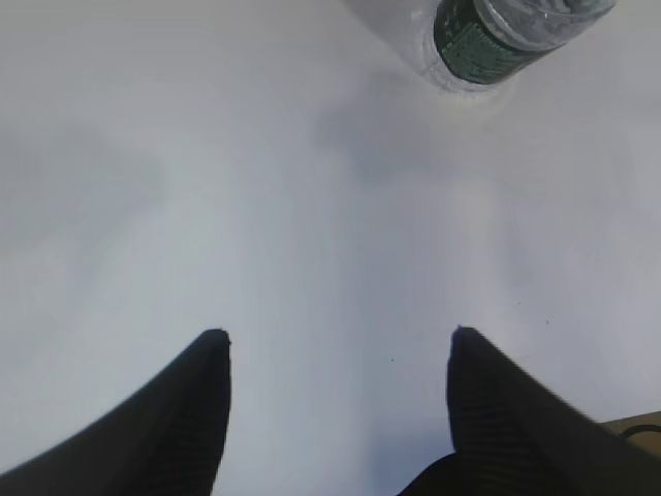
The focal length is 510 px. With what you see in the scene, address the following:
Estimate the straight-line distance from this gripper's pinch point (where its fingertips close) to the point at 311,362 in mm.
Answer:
179

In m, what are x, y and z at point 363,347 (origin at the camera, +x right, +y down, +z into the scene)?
(0.019, 0.068, 0.297)

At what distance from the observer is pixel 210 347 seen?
0.344 feet

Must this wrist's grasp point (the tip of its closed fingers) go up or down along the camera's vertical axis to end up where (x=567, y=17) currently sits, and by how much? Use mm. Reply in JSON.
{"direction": "up", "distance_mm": 115}

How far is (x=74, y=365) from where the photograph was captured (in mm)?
277

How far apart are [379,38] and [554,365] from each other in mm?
222

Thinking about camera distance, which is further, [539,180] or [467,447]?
[539,180]

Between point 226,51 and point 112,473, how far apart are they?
0.258m

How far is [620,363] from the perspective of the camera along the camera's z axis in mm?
319

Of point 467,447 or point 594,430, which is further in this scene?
point 467,447

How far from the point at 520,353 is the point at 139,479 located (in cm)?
28.4

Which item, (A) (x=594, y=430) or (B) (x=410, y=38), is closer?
(A) (x=594, y=430)

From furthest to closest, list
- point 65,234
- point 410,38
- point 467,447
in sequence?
1. point 410,38
2. point 65,234
3. point 467,447

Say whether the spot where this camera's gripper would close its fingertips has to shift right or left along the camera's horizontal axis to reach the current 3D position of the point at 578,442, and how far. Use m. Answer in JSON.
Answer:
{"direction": "right", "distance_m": 0.034}

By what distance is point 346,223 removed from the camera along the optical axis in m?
0.295

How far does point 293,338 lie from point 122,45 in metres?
0.187

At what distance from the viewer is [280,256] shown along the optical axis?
291mm

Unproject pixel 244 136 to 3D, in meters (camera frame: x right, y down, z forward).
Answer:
(-0.049, -0.053, 0.287)

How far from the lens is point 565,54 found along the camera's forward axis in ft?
1.020

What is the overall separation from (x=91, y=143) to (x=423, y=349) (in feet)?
0.724

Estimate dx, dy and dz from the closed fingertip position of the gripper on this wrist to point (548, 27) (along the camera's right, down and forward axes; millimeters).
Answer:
(86, -114, 87)

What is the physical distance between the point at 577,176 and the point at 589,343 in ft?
0.339

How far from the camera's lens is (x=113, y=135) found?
0.913ft

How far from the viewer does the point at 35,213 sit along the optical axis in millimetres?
274

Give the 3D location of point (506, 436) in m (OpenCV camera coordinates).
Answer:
(0.030, 0.035, 0.087)

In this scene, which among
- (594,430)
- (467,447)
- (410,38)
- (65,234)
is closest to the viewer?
(594,430)

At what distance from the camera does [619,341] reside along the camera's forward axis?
1.045ft
